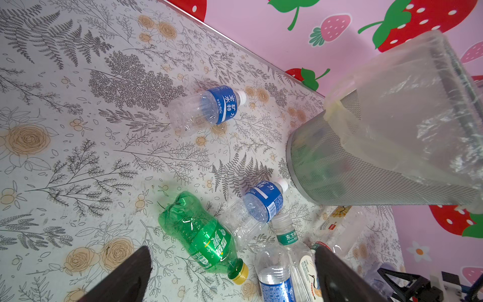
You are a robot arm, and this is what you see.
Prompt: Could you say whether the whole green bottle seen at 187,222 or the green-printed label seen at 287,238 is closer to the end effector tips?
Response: The whole green bottle

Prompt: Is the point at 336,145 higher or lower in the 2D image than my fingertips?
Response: Higher

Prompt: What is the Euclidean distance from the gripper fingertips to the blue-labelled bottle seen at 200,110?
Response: 231 mm

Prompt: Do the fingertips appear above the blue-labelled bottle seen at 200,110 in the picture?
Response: No

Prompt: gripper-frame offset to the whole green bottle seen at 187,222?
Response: 64 mm to the left, 93 mm down, 113 mm forward

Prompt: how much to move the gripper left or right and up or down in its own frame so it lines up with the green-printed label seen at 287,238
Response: 107 mm to the right, 191 mm down

